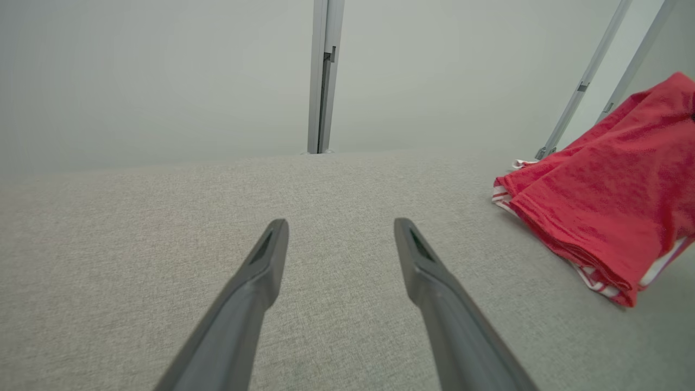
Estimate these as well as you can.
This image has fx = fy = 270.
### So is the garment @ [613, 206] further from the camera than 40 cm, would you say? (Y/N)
N

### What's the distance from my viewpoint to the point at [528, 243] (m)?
About 0.283 m

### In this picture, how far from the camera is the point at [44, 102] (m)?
About 0.448 m

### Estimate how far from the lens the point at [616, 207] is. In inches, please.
About 10.1 in

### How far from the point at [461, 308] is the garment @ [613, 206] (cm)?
About 30.7 cm

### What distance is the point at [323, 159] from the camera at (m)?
About 0.411 m

